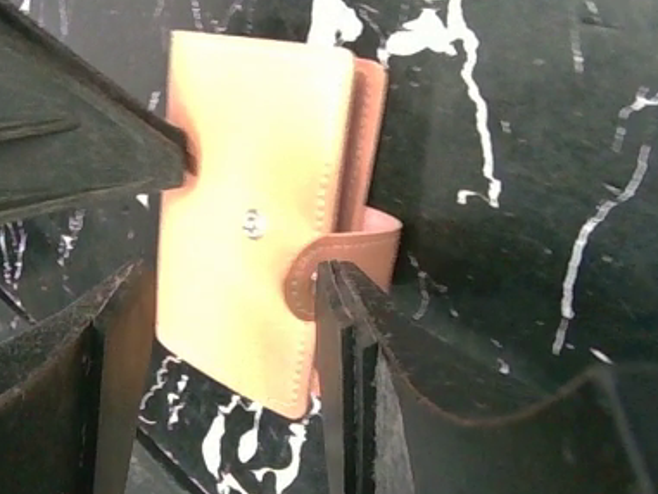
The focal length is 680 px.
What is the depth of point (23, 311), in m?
0.346
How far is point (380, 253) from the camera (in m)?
0.186
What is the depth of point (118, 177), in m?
0.198
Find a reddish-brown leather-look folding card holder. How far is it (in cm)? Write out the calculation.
Position in the image: (278, 118)
Endpoints: (269, 409), (291, 43)
Apparent size = sqrt((291 - 269)^2 + (409 - 43)^2) = 367 px
Physical size: about 10.5 cm
Distance = focal length * physical size / apparent size = 680 * 10.5 / 367 = 19.5 cm
